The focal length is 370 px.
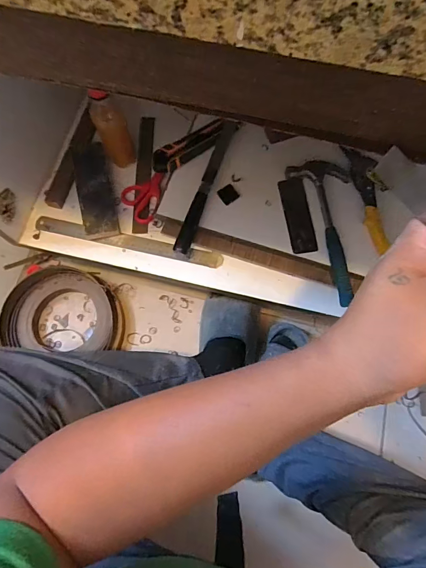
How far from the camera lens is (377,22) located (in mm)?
128

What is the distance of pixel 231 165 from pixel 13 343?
0.553 meters

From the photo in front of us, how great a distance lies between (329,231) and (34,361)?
1.583 feet

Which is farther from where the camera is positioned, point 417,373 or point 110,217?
point 110,217

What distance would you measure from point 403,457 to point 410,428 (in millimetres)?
56

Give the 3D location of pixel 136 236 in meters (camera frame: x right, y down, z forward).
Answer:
(-0.138, -0.085, 0.664)

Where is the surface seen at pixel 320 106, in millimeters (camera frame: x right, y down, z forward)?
(63, -104, 215)

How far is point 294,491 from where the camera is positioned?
0.554 metres

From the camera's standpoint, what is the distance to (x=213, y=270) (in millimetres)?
653

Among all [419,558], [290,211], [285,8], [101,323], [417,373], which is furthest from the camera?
[101,323]

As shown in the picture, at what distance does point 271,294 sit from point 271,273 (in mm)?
37

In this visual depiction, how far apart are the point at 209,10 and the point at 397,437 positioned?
781mm

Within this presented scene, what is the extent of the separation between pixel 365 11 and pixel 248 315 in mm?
572

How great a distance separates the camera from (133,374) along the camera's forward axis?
54.8 cm

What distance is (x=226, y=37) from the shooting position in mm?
147

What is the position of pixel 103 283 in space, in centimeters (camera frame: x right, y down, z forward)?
(-22.2, 0.0, 74.5)

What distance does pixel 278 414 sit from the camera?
0.217 meters

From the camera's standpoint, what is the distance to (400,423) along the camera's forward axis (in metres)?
0.717

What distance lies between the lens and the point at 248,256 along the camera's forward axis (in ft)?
2.090

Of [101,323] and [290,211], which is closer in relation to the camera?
[290,211]

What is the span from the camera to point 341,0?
12.4cm

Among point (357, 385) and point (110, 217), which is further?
point (110, 217)

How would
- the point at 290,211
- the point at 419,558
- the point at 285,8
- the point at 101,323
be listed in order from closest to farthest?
the point at 285,8 < the point at 419,558 < the point at 290,211 < the point at 101,323
